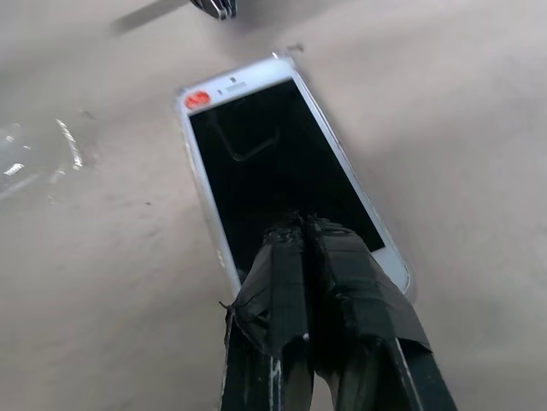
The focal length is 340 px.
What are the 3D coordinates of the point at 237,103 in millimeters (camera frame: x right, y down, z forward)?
(-15, -47, 155)

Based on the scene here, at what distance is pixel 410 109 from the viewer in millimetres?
147

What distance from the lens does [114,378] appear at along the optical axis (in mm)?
115

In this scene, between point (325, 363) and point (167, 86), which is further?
point (167, 86)

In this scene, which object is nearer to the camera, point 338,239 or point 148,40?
point 338,239

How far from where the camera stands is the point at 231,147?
146 mm

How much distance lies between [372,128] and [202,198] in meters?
0.078

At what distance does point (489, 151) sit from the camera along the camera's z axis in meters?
0.134

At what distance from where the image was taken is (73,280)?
134 millimetres

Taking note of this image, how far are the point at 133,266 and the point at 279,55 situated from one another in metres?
0.117

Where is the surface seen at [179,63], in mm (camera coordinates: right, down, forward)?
(-45, -70, 167)

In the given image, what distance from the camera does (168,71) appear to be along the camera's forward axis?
0.547 feet

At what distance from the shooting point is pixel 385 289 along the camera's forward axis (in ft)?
0.210

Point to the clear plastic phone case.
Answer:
(405, 282)

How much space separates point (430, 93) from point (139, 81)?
13.8 cm

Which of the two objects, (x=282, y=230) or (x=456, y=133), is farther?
(x=456, y=133)

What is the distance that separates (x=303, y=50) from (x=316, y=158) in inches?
2.43

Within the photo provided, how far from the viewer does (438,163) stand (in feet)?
0.442
